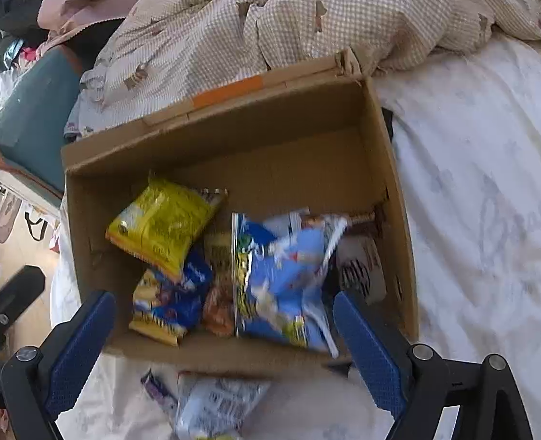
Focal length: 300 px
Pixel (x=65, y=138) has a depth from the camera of fifty-seven centimetres.
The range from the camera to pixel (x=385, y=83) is thirty-six centimetres.
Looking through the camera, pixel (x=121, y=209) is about thirty-one centimetres away.
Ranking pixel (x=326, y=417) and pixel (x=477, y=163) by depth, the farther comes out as pixel (x=477, y=163).
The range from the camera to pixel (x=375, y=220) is twenty-six centimetres.
